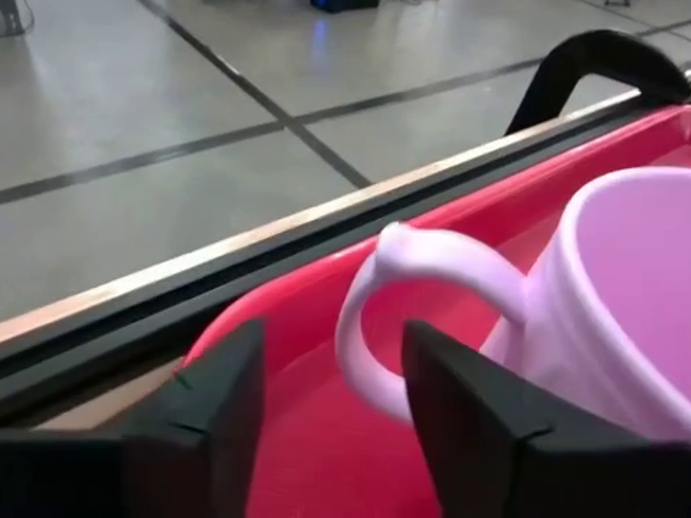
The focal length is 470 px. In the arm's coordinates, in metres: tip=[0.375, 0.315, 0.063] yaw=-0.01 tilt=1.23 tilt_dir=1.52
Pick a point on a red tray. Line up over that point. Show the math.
Red tray: at (341, 468)
Spot straight below the gripper: (341, 345)
Error right in the picture: about 0.010 m
Error up in the picture: about -0.004 m
Picture right, in the arm's axes = (cos(yaw), sin(yaw)) = (cos(-0.01), sin(-0.01)) = (1.000, -0.010)
Picture up, in the arm's axes = (-sin(yaw), cos(yaw)) = (0.010, 1.000)
Move = error right * picture right + error up * picture up = 0.010 * (1.000, -0.010) + (-0.004) * (0.010, 1.000) = (0.010, -0.004) m
Target = tip + move = (0.375, 0.315) + (0.010, -0.004) = (0.385, 0.311) m
Distance to move = sqrt(0.010^2 + (-0.004)^2) = 0.011 m
Already lined up (within 0.02 m)? 0.011 < 0.02, so yes
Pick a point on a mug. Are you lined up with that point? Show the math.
Mug: at (593, 295)
Spot straight below the gripper: (341, 345)
Error right in the picture: about 0.032 m
Error up in the picture: about -0.019 m, after correcting for the viewing angle (in raw pixels, the point is above the landing spot)
Picture right, in the arm's axes = (cos(yaw), sin(yaw)) = (cos(-0.01), sin(-0.01)) = (1.000, -0.010)
Picture up, in the arm's axes = (-sin(yaw), cos(yaw)) = (0.010, 1.000)
Move = error right * picture right + error up * picture up = 0.032 * (1.000, -0.010) + (-0.019) * (0.010, 1.000) = (0.032, -0.019) m
Target = tip + move = (0.375, 0.315) + (0.032, -0.019) = (0.407, 0.296) m
Distance to move = sqrt(0.032^2 + (-0.019)^2) = 0.037 m
Lined up (within 0.02 m)? 0.037 >= 0.02, so no
